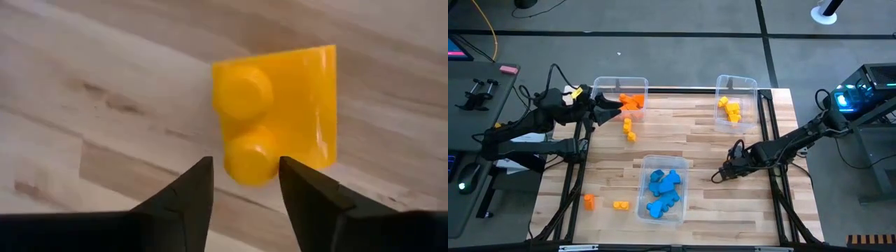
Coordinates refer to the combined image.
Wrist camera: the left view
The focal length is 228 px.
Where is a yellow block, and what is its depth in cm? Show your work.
Pixel: (276, 111)
Opposite edges: (221, 125), (336, 109)
Apparent span = √((336 - 221)² + (125 - 109)²) = 116 px
Real span ≈ 5.8 cm
Depth = focal length · real span / apparent span = 228 · 5.8 / 116 = 11.4 cm
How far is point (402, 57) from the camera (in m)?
0.134
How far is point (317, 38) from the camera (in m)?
0.137
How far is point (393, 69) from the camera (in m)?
0.137
